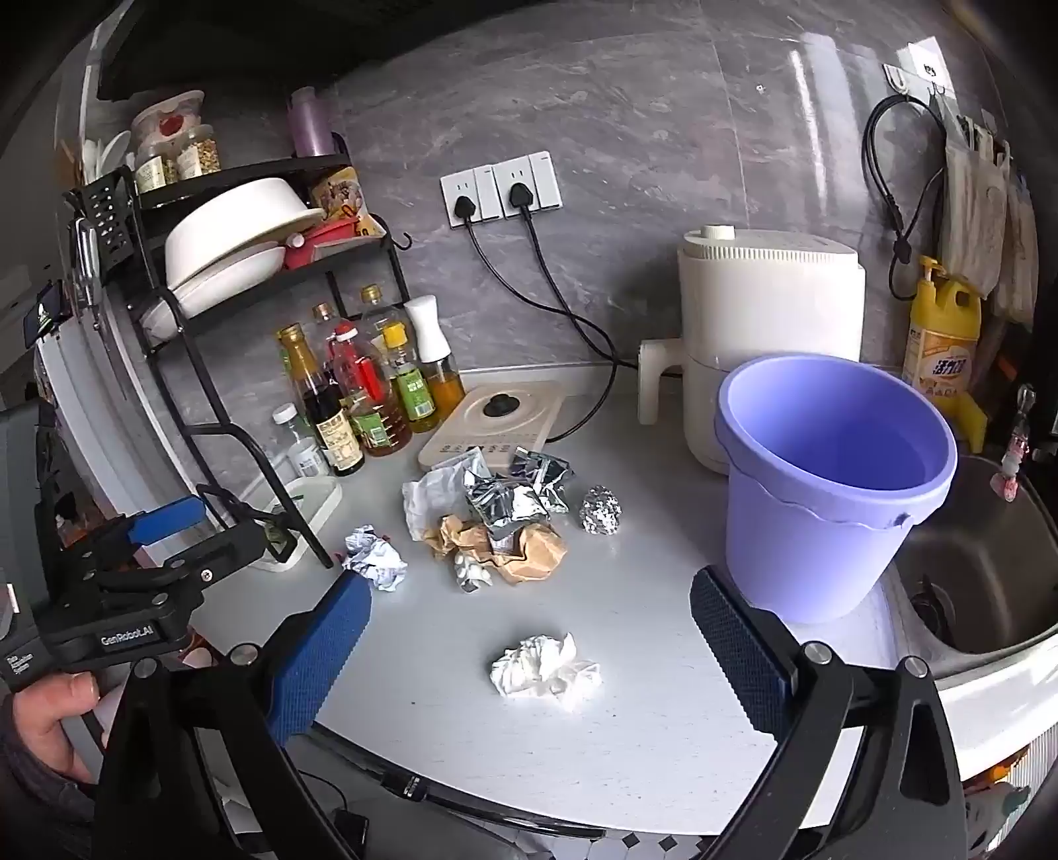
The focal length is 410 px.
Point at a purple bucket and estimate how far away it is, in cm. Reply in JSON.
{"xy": [843, 458], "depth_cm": 30.5}
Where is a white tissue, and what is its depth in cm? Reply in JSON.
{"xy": [541, 667], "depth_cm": 28.1}
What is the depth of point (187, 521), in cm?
18.9
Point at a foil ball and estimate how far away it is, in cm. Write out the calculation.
Position in the image: (600, 509)
Edges: (596, 534), (604, 487)
Apparent size = sqrt((604 - 596)^2 + (534 - 487)^2) = 48 px
Actual size ≈ 4.7 cm
Distance from the camera = focal length * actual size / apparent size = 410 * 4.7 / 48 = 40.1 cm
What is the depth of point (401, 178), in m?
0.520
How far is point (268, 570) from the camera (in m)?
0.447
